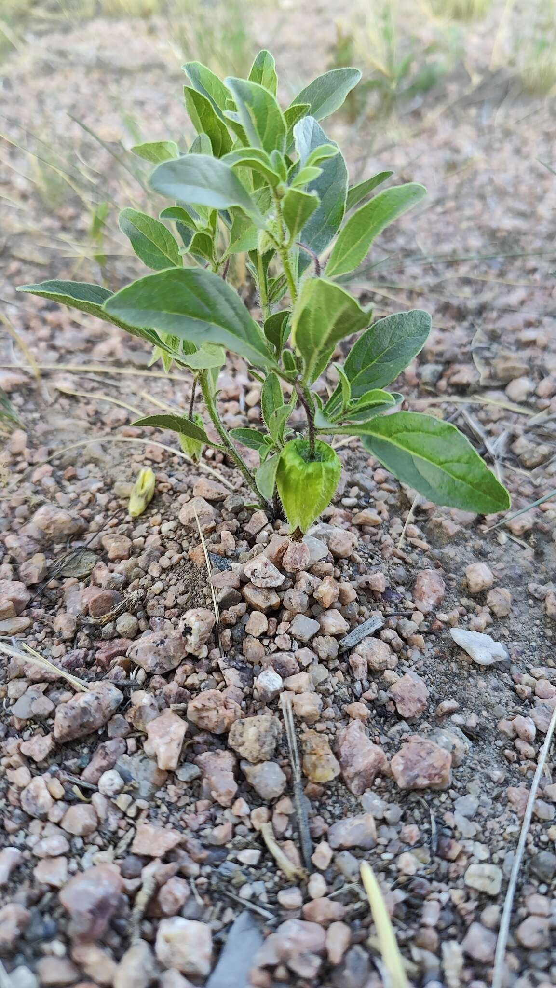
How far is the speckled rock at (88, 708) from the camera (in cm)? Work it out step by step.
Opposite edges: (53, 736), (120, 690)
True span ≈ 2.5 cm
Span in the image = √((120 − 53)² + (736 − 690)²) = 81 px
Focal length ≈ 640 px
Distance = focal length × true span ÷ span in the image = 640 × 2.5 ÷ 81 = 19.8 cm
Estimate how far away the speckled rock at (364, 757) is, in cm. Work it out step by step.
Opposite edges: (337, 733), (373, 781)
True span ≈ 1.8 cm
Span in the image = √((373 − 337)² + (781 − 733)²) = 60 px
Distance = focal length × true span ÷ span in the image = 640 × 1.8 ÷ 60 = 19.2 cm
